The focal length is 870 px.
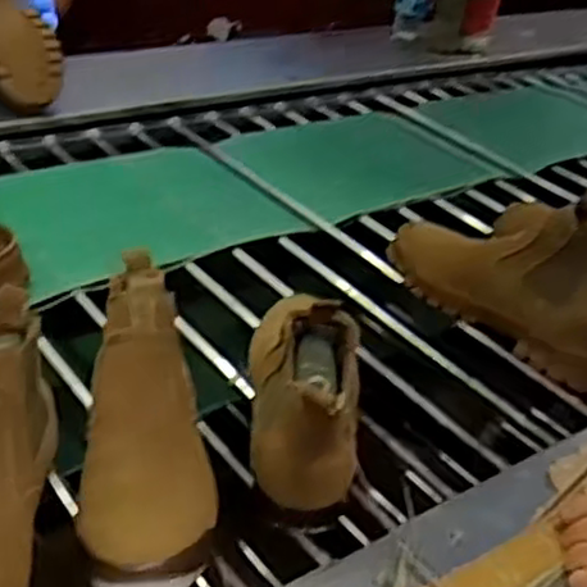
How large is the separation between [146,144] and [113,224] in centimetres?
25.8

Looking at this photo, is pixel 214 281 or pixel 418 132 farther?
pixel 418 132

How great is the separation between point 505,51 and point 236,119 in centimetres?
83.2

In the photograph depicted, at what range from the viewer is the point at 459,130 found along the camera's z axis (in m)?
1.50

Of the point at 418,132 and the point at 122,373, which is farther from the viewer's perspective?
the point at 418,132

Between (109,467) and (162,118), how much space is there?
817 mm

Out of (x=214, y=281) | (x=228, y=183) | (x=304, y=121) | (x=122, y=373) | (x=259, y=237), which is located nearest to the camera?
(x=122, y=373)

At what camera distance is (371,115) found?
1.48m

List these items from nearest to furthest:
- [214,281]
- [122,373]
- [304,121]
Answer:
[122,373] < [214,281] < [304,121]

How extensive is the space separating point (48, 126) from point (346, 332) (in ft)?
2.42

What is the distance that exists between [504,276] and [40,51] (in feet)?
2.36

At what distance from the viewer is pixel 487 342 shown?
0.94 metres

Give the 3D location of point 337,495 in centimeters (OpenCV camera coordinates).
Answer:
(3.3, 15.4, 66.3)

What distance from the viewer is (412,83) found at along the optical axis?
164.5 cm

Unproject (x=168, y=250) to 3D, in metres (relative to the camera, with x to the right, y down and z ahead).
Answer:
(-0.149, -0.051, 1.034)

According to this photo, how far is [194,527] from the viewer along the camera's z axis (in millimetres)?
592

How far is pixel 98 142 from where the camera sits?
1244 millimetres

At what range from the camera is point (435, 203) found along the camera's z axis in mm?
1229

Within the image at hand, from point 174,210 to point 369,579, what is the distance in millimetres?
634

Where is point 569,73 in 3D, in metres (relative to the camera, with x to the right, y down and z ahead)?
(0.591, -0.472, 1.942)

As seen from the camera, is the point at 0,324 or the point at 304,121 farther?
the point at 304,121

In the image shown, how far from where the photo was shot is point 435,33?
1.75 m

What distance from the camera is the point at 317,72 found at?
1583mm
